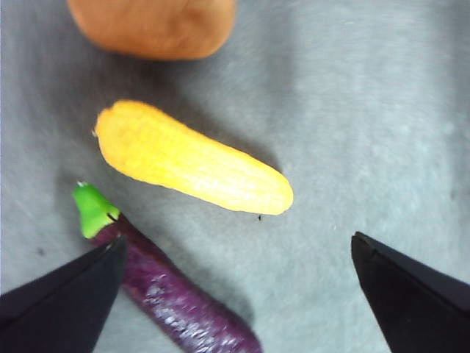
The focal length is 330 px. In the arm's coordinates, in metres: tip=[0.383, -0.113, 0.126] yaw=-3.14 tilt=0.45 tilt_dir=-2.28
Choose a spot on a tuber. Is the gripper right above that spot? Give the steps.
Tuber: pixel (155, 25)
Spot straight below the gripper: (193, 211)
Offset right in the picture ≈ -0.029 m
Offset up in the picture ≈ 0.107 m
Picture right, in the arm's axes = (cos(yaw), sin(yaw)) = (cos(-3.14), sin(-3.14)) = (-1.000, -0.002)
Picture up, in the arm's axes = (-sin(yaw), cos(yaw)) = (0.002, -1.000)
Move = offset right · picture right + offset up · picture up = -0.029 · (-1.000, -0.002) + 0.107 · (0.002, -1.000) = (0.029, -0.107) m
New position = tip + move = (0.383, -0.113) + (0.029, -0.107) = (0.412, -0.220) m
Distance to move = √(0.029² + (-0.107)²) = 0.111 m
Lined up (within 0.02 m)? 0.111 ≥ 0.02, so no
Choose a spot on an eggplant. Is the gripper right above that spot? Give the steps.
Eggplant: pixel (170, 295)
Spot straight below the gripper: (193, 211)
Offset right in the picture ≈ -0.020 m
Offset up in the picture ≈ -0.046 m
Picture right, in the arm's axes = (cos(yaw), sin(yaw)) = (cos(-3.14), sin(-3.14)) = (-1.000, -0.002)
Picture up, in the arm's axes = (-sin(yaw), cos(yaw)) = (0.002, -1.000)
Move = offset right · picture right + offset up · picture up = -0.020 · (-1.000, -0.002) + (-0.046) · (0.002, -1.000) = (0.020, 0.046) m
New position = tip + move = (0.383, -0.113) + (0.020, 0.046) = (0.403, -0.067) m
Distance to move = √(0.020² + 0.046²) = 0.050 m
Lined up (within 0.02 m)? 0.050 ≥ 0.02, so no
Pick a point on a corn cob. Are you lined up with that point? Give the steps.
Corn cob: pixel (192, 164)
Spot straight below the gripper: (193, 211)
Offset right in the picture ≈ -0.007 m
Offset up in the picture ≈ 0.034 m
Picture right, in the arm's axes = (cos(yaw), sin(yaw)) = (cos(-3.14), sin(-3.14)) = (-1.000, -0.002)
Picture up, in the arm's axes = (-sin(yaw), cos(yaw)) = (0.002, -1.000)
Move = offset right · picture right + offset up · picture up = -0.007 · (-1.000, -0.002) + 0.034 · (0.002, -1.000) = (0.007, -0.034) m
New position = tip + move = (0.383, -0.113) + (0.007, -0.034) = (0.390, -0.147) m
Distance to move = √(0.007² + (-0.034)²) = 0.035 m
Lined up (within 0.02 m)? 0.035 ≥ 0.02, so no
